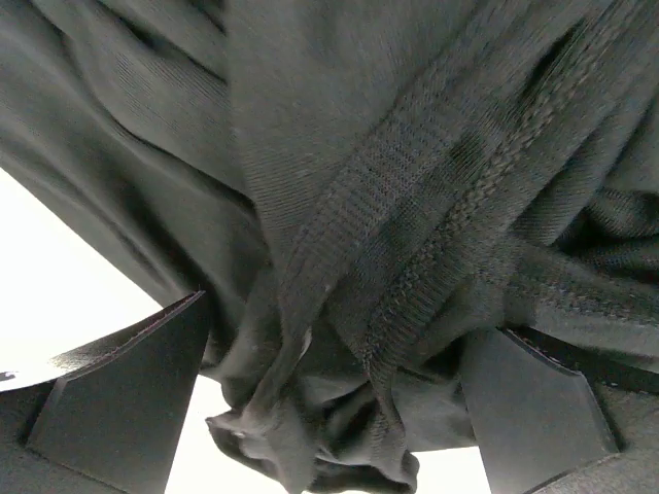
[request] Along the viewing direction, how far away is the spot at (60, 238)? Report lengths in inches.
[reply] approx. 8.3 inches
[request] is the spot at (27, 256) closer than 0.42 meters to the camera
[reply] yes
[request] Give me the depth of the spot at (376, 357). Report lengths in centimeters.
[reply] approx. 11.2 centimeters
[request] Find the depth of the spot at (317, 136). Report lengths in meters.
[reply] approx. 0.094 meters
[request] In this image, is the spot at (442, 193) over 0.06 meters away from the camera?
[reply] yes
